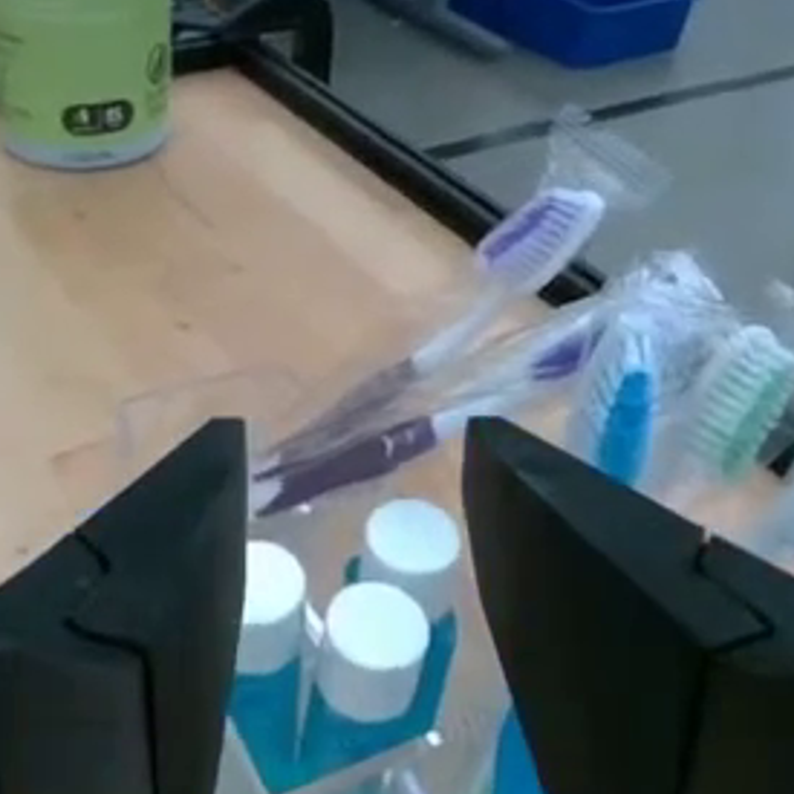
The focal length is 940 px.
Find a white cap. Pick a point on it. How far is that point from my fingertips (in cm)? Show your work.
Where the fingertips would meet: pixel (354, 452), depth ≈ 10.9 cm
White cap: pixel (371, 659), depth ≈ 19.3 cm
Ahead = object depth - fingertip depth = 19.3 - 10.9 = 8.4 cm
Right of the fingertips ≈ 1.2 cm
Down from the fingertips ≈ 5.7 cm
Distance = sqrt(ahead^2 + right^2 + down^2) = sqrt(8.4^2 + 1.2^2 + 5.7^2) = 10.2 cm
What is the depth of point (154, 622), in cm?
6.0
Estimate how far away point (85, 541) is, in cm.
7.3
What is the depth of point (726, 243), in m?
2.146
